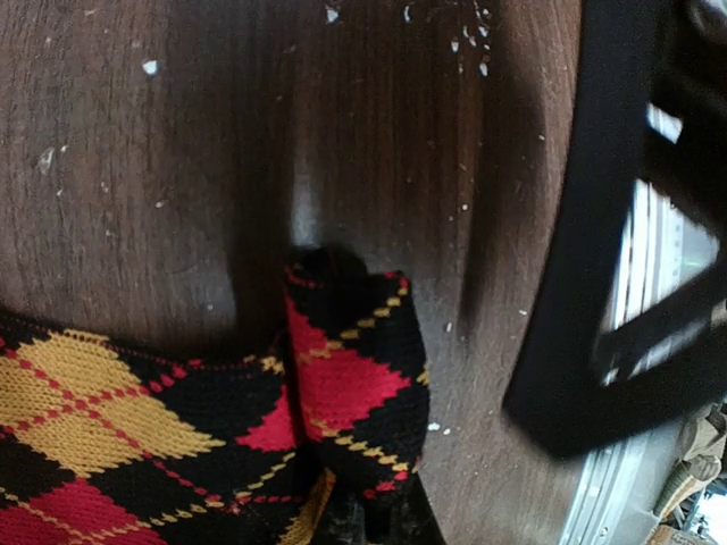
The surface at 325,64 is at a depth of 80 millimetres.
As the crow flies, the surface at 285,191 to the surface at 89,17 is 61 millimetres.
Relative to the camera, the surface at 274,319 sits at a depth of 83 millimetres.
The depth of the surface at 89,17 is 50 millimetres.
